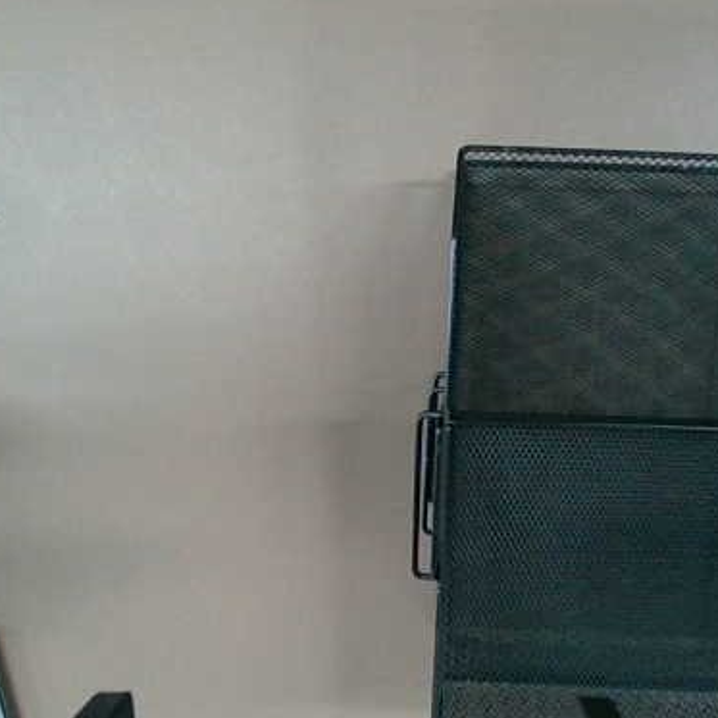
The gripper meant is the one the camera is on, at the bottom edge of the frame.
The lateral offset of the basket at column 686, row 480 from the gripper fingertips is 20 centimetres to the right.
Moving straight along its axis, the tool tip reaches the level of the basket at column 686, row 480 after 34 centimetres.
